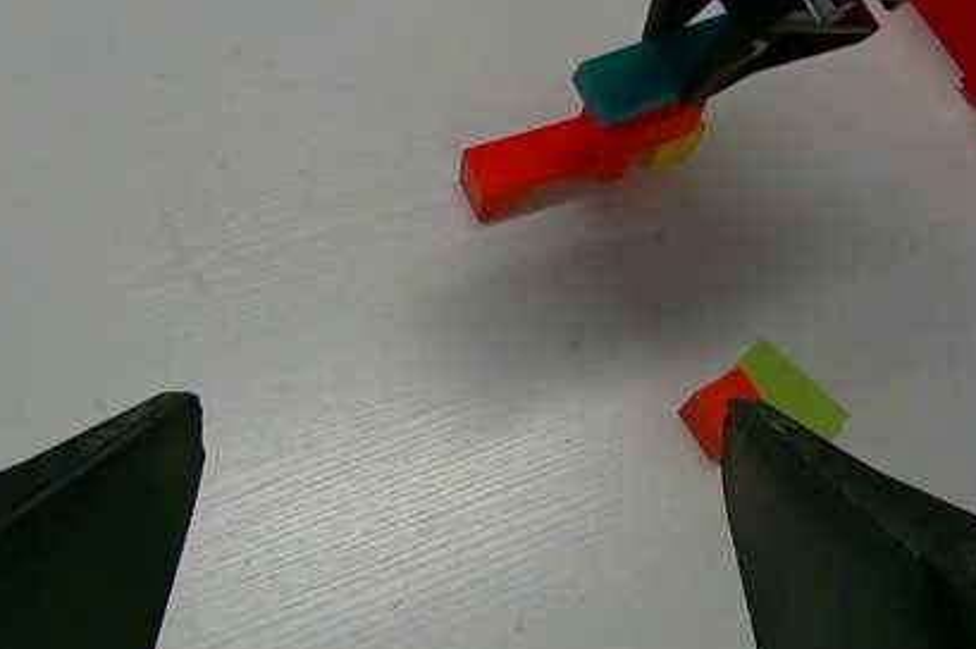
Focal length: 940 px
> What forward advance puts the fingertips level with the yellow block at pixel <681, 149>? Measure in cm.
For the fingertips to be even with the yellow block at pixel <681, 149>, the arm must advance 26.1 cm.
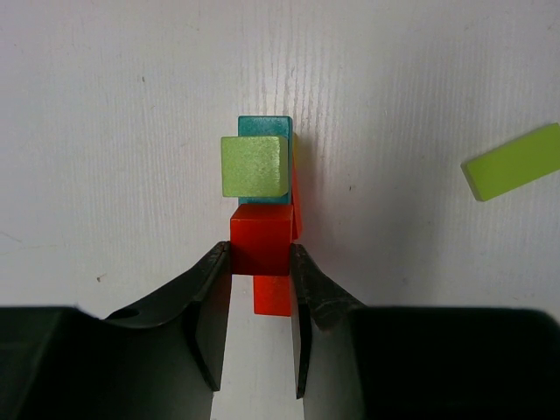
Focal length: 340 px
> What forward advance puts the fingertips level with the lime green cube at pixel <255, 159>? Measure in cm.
For the fingertips to be even with the lime green cube at pixel <255, 159>, the arm must advance 2.5 cm.
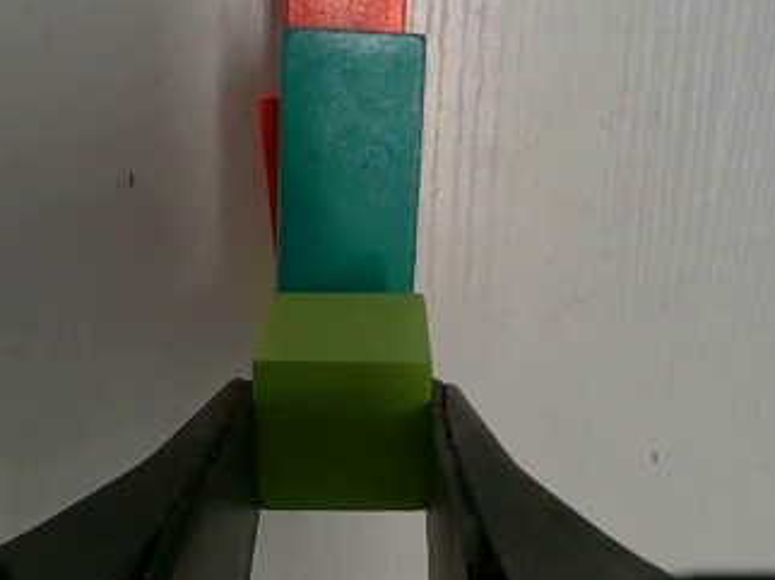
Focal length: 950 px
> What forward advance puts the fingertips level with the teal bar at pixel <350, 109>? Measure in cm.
For the fingertips to be even with the teal bar at pixel <350, 109>, the arm must advance 4.9 cm.
